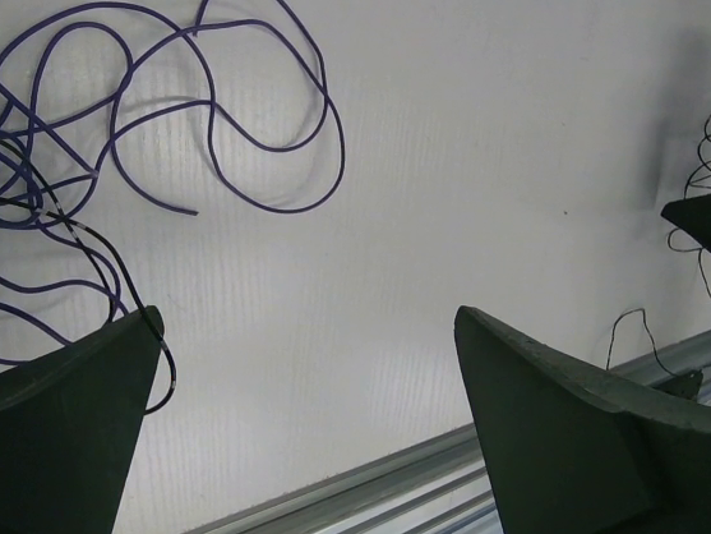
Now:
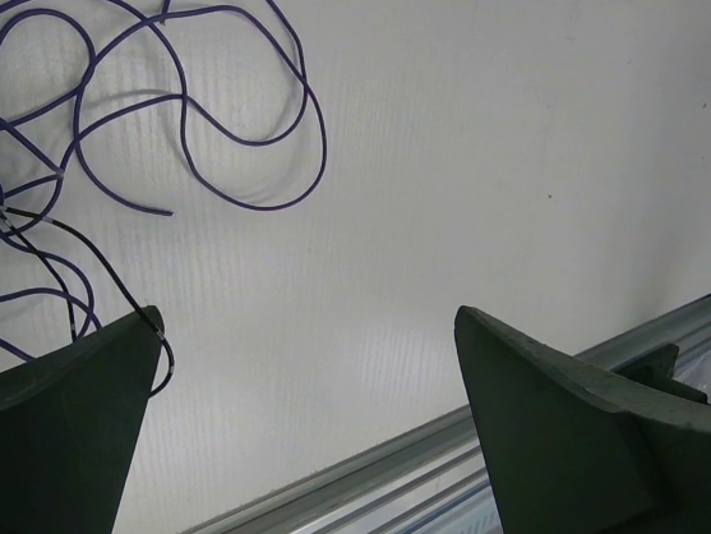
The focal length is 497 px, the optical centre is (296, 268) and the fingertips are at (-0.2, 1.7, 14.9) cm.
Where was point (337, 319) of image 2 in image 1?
[351, 325]
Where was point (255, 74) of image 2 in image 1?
[279, 85]
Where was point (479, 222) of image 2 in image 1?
[493, 236]
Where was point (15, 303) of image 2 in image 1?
[51, 294]
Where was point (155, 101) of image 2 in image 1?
[184, 106]
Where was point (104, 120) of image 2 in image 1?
[136, 122]
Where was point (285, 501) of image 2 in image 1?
[297, 507]
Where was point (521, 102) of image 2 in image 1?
[536, 119]
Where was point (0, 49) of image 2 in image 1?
[49, 56]
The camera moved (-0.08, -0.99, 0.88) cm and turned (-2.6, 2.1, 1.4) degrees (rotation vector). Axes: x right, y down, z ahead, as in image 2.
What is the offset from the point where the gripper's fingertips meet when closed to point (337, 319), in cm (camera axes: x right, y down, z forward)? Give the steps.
Match in image 1: (351, 325)
Lens distortion: small
Corrected for the turn = (351, 325) rotated by (2.6, -2.1, -1.4) degrees = (334, 301)
Shift in y = 301 - 319 = -18 px
Pixels from centre = 301 - 268 = 33 px
Depth = (focal length * move down - pixels from centre * move ahead) / shift = (497 * (-0.99) - 33 * 0.88) / (-18) = (-492.03 - 29.04) / (-18) = -521.07 / (-18) = 28.9 cm
Right of the camera = (x - centre x) * depth / focal length = (337 - 296) * 28.9 / 497 = 2.4 cm
Down from the camera = (y - centre y) * depth / focal length = (319 - 268) * 28.9 / 497 = 3.0 cm
From the fingertips = (right, down, depth) - fingertips = (2.4, 3.0, 28.9) - (-0.2, 1.7, 14.9) = (2.6, 1.3, 14.0) cm
Between the fingers? no
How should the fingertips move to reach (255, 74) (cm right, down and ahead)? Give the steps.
Match in image 1: (279, 85)
Lens distortion: small
Corrected for the turn = (279, 85) rotated by (2.6, -2.1, -1.4) degrees = (255, 59)
Shift in y = 59 - 74 = -15 px
Pixels from centre = 59 - 268 = -209 px
Depth = (focal length * move down - pixels from centre * move ahead) / shift = (497 * (-0.99) - (-209) * 0.88) / (-15) = (-492.03 - (-183.92)) / (-15) = -308.11 / (-15) = 20.5 cm
Right of the camera = (x - centre x) * depth / focal length = (255 - 296) * 20.5 / 497 = -1.7 cm
Down from the camera = (y - centre y) * depth / focal length = (74 - 268) * 20.5 / 497 = -8.0 cm
From the fingertips = (right, down, depth) - fingertips = (-1.7, -8.0, 20.5) - (-0.2, 1.7, 14.9) = (-1.5, -9.7, 5.6) cm
Between the fingers? no
